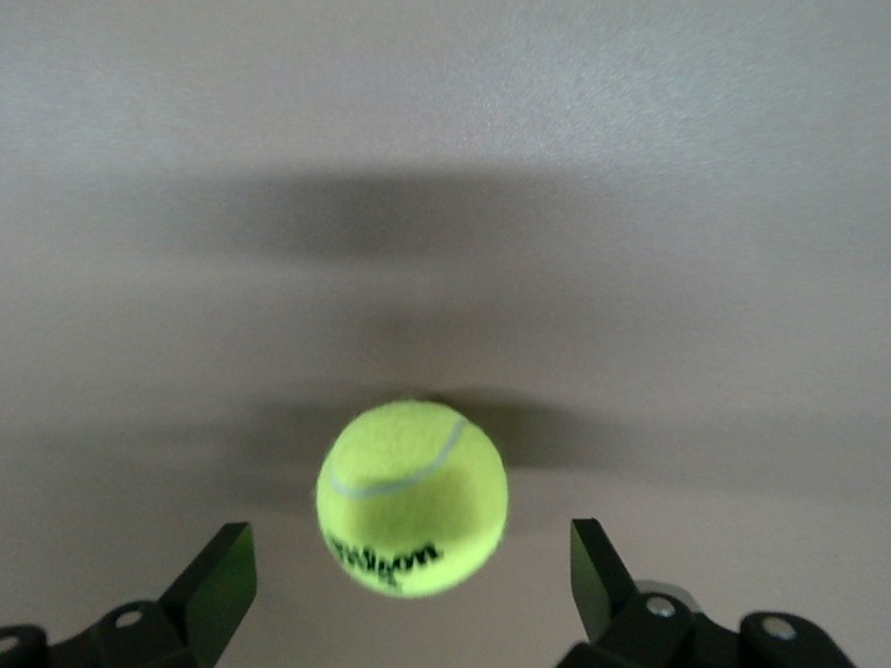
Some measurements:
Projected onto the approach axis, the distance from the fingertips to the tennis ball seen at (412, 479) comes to 0.009 m.
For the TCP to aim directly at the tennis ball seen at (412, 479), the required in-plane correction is 0.001 m left and 0.013 m up.
